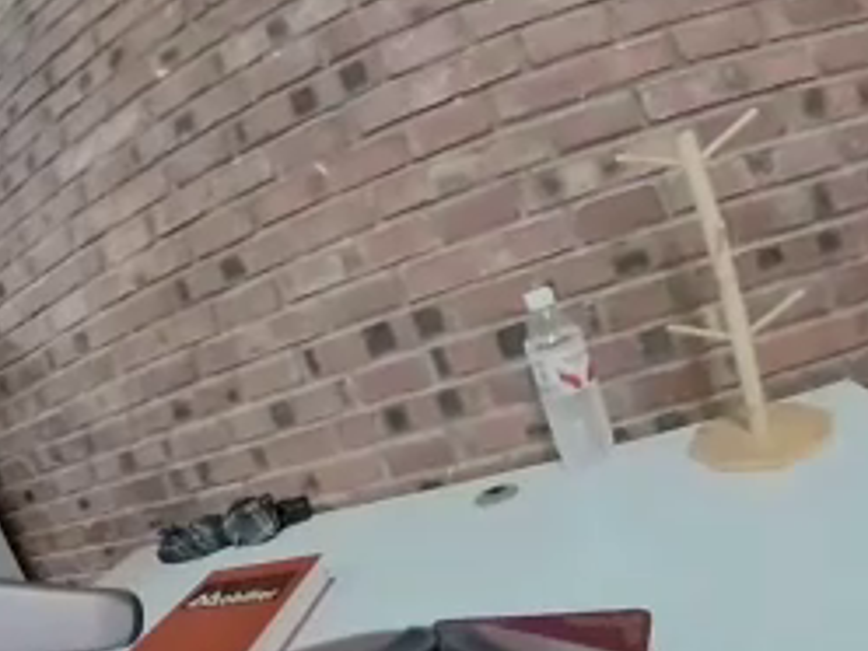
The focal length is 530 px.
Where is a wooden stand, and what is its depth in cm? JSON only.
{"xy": [768, 439], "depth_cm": 50.5}
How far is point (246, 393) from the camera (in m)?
0.802
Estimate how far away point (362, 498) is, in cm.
79.9
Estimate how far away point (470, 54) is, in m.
0.623
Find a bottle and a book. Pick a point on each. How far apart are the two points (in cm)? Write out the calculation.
Bottle: pixel (558, 351), depth ≈ 59.8 cm
Book: pixel (246, 610), depth ≈ 48.7 cm
Difference in the image plane ≈ 42.0 cm
Depth difference = 59.8 − 48.7 = 11.1 cm
Straight-line distance = √(difference in the image plane² + depth difference²) = √(42.0² + 11.1²) = 43.4 cm
